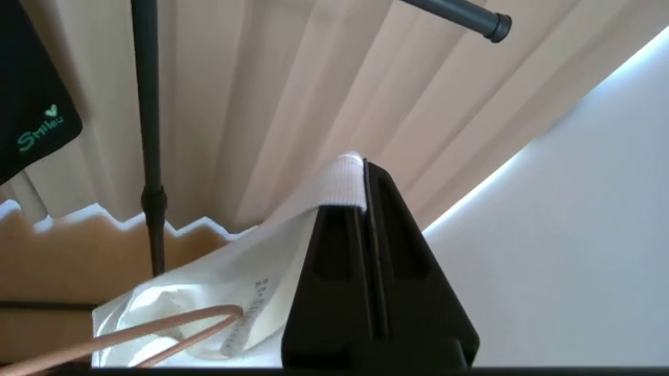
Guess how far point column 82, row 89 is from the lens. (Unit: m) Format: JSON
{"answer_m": 0.759}
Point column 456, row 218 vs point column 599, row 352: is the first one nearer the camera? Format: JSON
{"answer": false}
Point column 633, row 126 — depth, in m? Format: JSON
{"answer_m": 0.794}
